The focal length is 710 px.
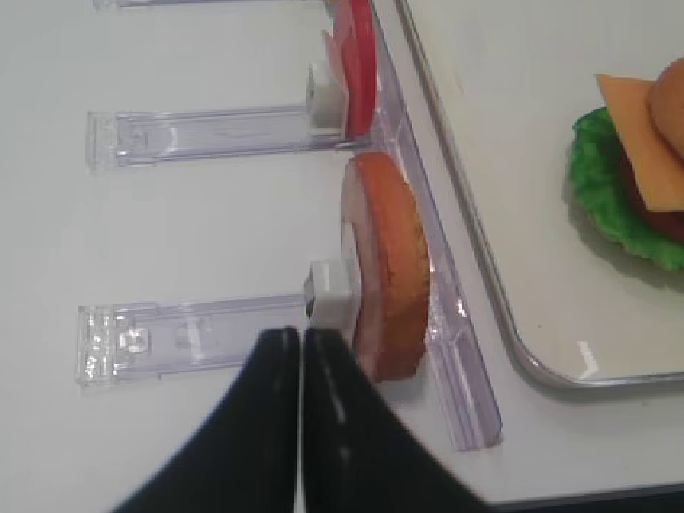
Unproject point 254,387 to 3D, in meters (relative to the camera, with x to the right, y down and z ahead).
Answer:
(-0.012, 0.017, 0.096)

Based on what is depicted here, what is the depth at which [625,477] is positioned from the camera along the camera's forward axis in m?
0.323

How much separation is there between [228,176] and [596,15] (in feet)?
0.902

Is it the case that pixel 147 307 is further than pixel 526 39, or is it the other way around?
pixel 526 39

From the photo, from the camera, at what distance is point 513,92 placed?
1.454ft

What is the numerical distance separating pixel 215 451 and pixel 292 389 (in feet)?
0.058

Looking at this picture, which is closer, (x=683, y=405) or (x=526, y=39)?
(x=683, y=405)

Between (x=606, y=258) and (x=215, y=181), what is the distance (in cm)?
21.5

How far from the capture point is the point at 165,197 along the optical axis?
0.396m

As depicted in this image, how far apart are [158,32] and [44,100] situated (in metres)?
0.090

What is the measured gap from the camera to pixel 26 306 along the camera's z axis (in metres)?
0.358

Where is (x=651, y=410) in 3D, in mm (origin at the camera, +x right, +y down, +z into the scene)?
(138, 68, 338)

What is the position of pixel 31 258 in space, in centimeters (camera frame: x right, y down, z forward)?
(-16.6, 0.1, 37.2)

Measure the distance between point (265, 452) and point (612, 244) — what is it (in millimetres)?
339

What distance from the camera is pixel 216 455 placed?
0.080 meters

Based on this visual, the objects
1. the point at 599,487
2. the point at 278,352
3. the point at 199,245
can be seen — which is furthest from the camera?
the point at 199,245

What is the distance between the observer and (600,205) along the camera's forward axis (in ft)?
1.218

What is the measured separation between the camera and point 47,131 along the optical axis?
1.367ft

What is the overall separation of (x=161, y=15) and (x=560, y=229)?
0.298m

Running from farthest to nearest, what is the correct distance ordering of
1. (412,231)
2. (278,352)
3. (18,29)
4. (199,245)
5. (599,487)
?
1. (18,29)
2. (199,245)
3. (599,487)
4. (412,231)
5. (278,352)

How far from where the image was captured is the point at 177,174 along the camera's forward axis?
0.404 m

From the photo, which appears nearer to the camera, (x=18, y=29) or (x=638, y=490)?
(x=638, y=490)

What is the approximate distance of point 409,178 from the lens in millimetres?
395
